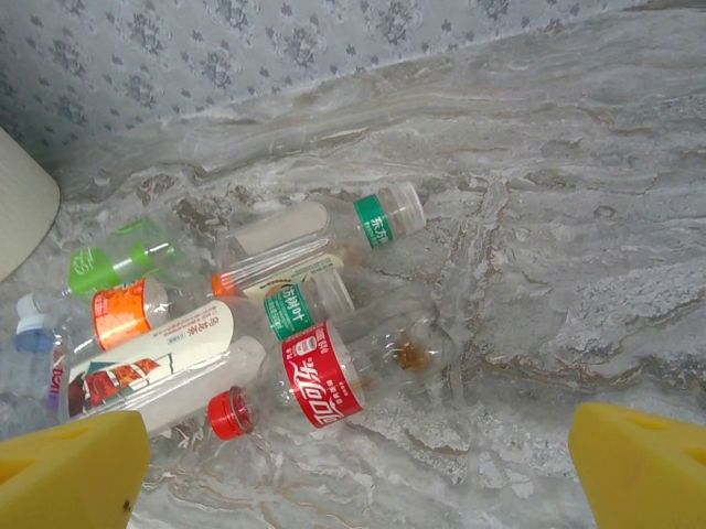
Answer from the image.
Operator: If the orange label located at x=118, y=308 and the bottle located at x=322, y=234 were swept rightward together in the camera's view, which of the bottle located at x=322, y=234 or the orange label located at x=118, y=308 would be at the back, liable to be bumped from behind?
Robot: The orange label
Operator: When packing items in order from the camera's right side to its left side, would the gripper be packed before the orange label located at x=118, y=308?
Robot: Yes
